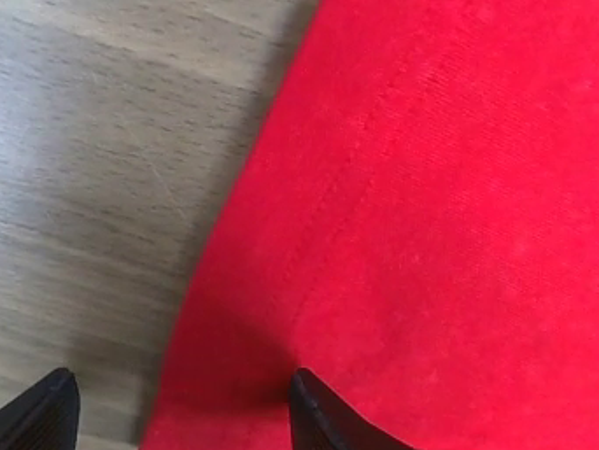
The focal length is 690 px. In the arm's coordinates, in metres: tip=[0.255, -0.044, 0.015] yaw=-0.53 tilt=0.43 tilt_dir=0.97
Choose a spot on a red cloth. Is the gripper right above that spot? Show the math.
Red cloth: pixel (493, 219)
Going straight down, the gripper lands at: (178, 379)
Error right in the picture ≈ 0.063 m
Error up in the picture ≈ 0.036 m
Picture right, in the arm's axes = (cos(yaw), sin(yaw)) = (cos(-0.53), sin(-0.53)) = (0.863, -0.506)
Picture up, in the arm's axes = (-sin(yaw), cos(yaw)) = (0.506, 0.863)
Move = error right · picture right + error up · picture up = 0.063 · (0.863, -0.506) + 0.036 · (0.506, 0.863) = (0.073, -0.001) m
Goal = tip + move = (0.255, -0.044) + (0.073, -0.001) = (0.328, -0.045) m
Length of the move = √(0.073² + (-0.001)²) = 0.073 m
Lined up (within 0.02 m)? 0.073 ≥ 0.02, so no
